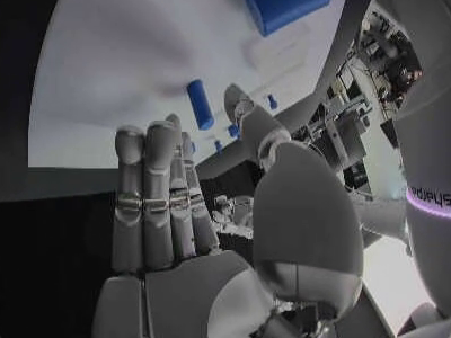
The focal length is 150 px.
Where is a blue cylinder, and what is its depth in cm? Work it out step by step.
Pixel: (195, 89)
Opposite edges: (193, 82), (207, 129)
Apparent span = sqrt((207 - 193)^2 + (129 - 82)^2) = 49 px
Real span ≈ 4.2 cm
Depth = focal length * real span / apparent span = 150 * 4.2 / 49 = 12.9 cm
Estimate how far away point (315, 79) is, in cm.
26.6
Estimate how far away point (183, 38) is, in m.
0.103
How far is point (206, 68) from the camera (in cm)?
14.5
